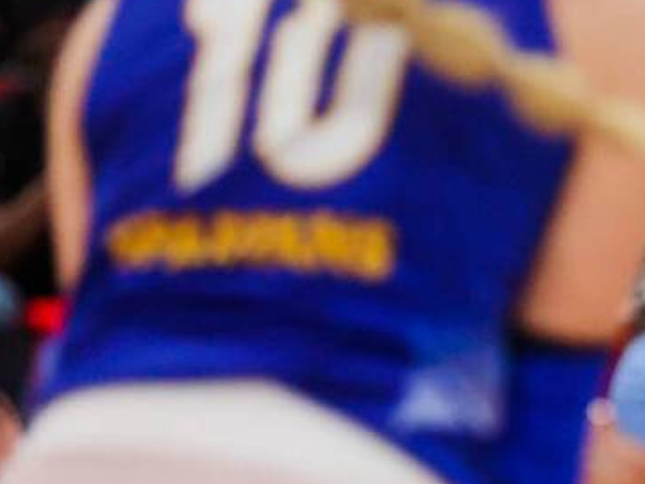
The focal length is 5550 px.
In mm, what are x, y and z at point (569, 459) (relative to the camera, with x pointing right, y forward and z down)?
(187, 4217, 166)

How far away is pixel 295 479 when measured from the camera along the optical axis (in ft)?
13.0

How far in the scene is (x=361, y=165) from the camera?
4.03 m

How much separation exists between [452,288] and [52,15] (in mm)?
9918

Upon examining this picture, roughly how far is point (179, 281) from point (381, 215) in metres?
0.17

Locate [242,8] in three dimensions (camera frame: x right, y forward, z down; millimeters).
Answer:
(-60, 4122, -174)

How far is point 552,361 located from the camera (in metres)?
4.17

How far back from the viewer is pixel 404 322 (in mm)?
4023

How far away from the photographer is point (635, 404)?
12356 mm

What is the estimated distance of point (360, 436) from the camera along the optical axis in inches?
158

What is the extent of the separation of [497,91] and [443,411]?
237 millimetres

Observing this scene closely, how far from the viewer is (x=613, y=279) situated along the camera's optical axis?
4.16 metres

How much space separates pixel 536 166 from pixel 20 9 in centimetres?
1013

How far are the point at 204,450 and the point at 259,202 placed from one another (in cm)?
19

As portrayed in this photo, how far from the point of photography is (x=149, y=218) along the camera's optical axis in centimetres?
411

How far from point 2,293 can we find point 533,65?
9282 mm

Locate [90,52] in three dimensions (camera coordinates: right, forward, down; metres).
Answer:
(-0.18, 4.29, -0.15)

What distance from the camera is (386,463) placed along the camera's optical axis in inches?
158
